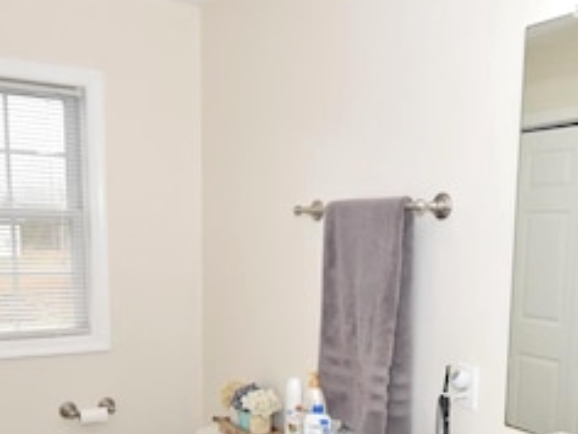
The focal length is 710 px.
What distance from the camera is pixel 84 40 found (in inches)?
122

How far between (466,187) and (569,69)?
1.22 feet

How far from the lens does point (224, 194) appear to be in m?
3.13

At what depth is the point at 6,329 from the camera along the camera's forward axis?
293 centimetres

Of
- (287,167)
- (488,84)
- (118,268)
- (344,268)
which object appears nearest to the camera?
(488,84)

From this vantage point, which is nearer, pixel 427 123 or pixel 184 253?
pixel 427 123

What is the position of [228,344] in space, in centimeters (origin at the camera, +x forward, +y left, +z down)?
(306, 26, 56)

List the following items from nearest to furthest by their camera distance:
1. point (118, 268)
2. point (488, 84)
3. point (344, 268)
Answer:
point (488, 84) < point (344, 268) < point (118, 268)

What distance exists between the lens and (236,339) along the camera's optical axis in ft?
9.84

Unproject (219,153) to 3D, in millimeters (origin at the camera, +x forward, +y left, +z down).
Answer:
(3178, 300, -257)

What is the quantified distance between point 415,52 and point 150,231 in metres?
1.59

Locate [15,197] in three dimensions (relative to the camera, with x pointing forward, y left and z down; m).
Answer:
(2.99, 1.12, -0.06)

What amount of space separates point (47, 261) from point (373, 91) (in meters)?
1.61

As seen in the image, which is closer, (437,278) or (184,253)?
(437,278)

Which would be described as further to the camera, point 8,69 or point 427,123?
point 8,69

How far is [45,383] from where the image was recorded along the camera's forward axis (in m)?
2.97

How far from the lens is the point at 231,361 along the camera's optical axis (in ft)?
9.96

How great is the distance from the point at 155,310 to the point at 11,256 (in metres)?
0.65

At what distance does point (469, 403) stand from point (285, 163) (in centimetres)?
120

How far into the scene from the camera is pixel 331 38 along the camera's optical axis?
8.01ft

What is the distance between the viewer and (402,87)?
2110 mm

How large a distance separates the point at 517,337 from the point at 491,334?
79 mm

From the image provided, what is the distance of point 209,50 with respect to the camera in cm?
328
